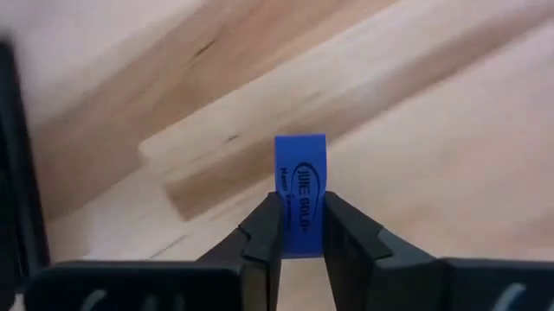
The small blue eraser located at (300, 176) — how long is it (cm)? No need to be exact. around 4 centimetres
